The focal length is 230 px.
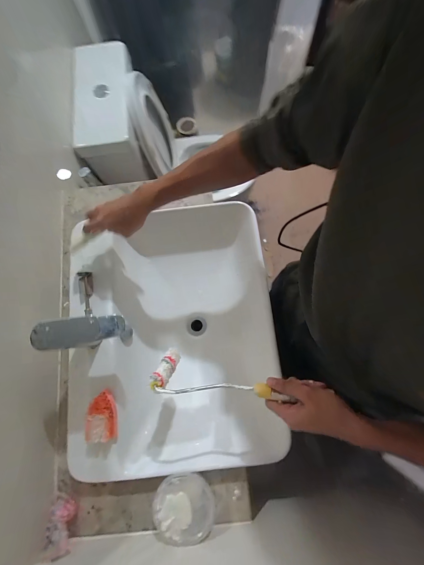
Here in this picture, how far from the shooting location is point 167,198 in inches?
16.64

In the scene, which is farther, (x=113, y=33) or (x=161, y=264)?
(x=113, y=33)

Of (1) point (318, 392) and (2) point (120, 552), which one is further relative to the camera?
(2) point (120, 552)

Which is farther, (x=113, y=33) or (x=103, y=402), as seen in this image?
(x=113, y=33)

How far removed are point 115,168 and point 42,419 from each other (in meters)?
0.763

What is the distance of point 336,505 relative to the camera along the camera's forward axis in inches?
20.07

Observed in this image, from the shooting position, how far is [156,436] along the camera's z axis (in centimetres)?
52.4

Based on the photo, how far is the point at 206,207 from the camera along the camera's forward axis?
0.574 metres

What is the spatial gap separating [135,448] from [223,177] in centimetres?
57.4

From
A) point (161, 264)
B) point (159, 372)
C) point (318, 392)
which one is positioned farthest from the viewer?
point (161, 264)

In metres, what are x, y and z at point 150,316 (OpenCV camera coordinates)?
(-0.165, 0.091, 0.619)

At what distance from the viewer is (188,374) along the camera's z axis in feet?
1.974

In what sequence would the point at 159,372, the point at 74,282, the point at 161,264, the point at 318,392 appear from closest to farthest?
the point at 318,392
the point at 159,372
the point at 74,282
the point at 161,264

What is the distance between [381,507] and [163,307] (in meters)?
0.662

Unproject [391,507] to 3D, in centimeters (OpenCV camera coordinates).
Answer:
(38.3, 48.1, 49.7)

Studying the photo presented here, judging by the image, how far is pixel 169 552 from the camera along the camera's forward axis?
17.56 inches

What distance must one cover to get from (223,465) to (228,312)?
0.340 m

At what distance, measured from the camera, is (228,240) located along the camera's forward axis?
0.614 m

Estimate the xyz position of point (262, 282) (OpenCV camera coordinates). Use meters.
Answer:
(0.138, -0.001, 0.636)

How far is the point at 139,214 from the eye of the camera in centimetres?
43.6

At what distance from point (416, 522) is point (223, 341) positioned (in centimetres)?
52.1

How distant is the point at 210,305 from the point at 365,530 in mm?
559

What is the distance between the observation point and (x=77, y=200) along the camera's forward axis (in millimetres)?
626
